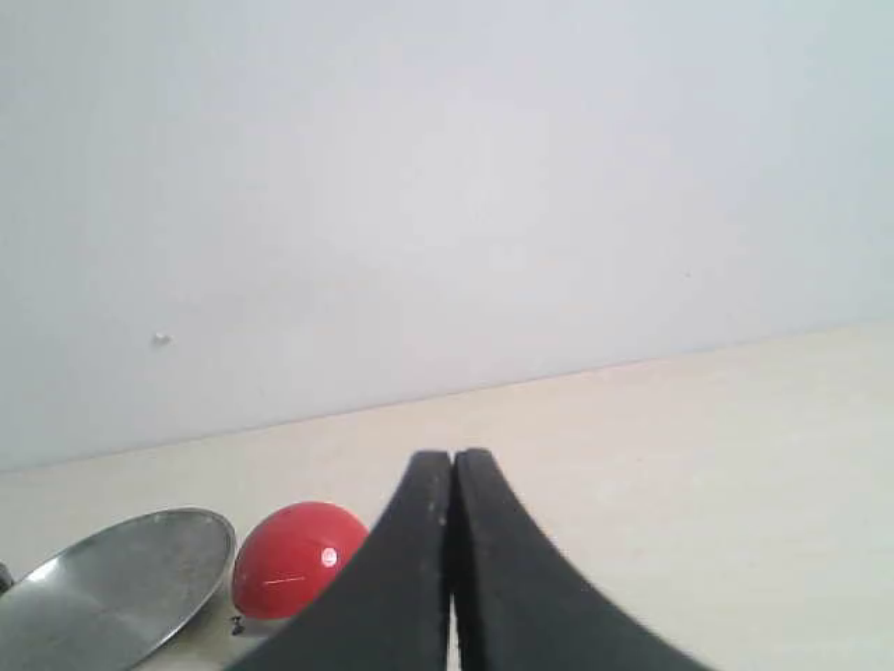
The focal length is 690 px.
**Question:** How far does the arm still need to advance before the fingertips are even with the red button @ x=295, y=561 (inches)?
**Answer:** 9.1

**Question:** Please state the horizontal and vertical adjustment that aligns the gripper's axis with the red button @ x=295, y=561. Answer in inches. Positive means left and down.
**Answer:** 3.4, 8.2

